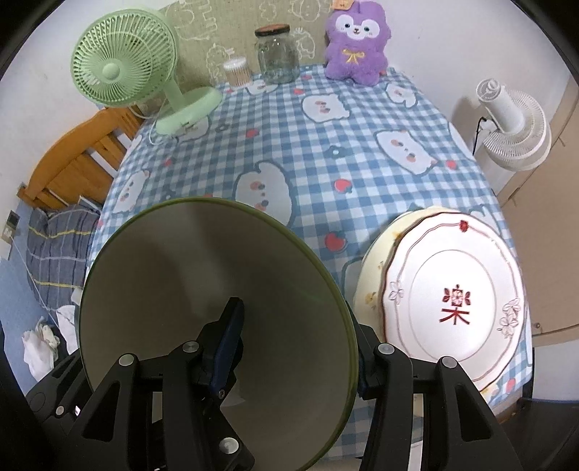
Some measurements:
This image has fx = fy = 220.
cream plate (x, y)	(373, 268)
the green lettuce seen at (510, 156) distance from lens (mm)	no green lettuce in this image
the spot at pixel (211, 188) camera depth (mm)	298
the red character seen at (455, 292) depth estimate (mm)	174
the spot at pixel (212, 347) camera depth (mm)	77
